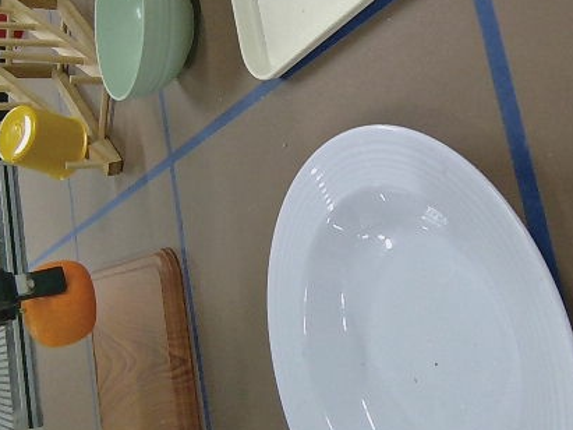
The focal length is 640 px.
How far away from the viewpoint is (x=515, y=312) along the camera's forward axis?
0.819ft

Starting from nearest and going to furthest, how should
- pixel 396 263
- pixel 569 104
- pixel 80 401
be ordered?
pixel 569 104 < pixel 396 263 < pixel 80 401

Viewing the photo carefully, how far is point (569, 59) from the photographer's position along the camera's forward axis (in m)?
0.247

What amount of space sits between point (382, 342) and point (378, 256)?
4.8 centimetres

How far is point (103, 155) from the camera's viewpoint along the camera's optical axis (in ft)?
2.478

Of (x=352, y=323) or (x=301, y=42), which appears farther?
(x=301, y=42)

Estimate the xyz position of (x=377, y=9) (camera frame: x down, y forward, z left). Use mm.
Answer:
(-113, 345, -50)

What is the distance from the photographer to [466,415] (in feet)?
1.011

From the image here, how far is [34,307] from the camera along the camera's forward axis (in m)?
0.591

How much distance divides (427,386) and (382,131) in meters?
0.133

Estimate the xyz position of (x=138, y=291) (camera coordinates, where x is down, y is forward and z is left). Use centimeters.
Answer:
(7.8, 68.9, 15.2)

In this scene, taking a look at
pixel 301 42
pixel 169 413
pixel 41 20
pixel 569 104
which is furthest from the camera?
pixel 41 20

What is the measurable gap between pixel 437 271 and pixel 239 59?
252 millimetres

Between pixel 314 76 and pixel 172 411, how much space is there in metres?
0.375

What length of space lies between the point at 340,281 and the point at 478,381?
0.335 feet

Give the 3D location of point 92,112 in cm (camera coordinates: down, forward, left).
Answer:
(-13.1, 83.1, 24.5)

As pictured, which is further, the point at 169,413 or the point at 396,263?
the point at 169,413

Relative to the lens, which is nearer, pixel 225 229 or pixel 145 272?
pixel 225 229

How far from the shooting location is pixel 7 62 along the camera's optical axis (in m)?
0.914

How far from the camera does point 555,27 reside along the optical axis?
0.251m

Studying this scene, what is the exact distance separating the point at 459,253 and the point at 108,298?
0.571 metres

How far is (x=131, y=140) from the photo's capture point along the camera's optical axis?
716 millimetres

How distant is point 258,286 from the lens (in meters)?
0.496
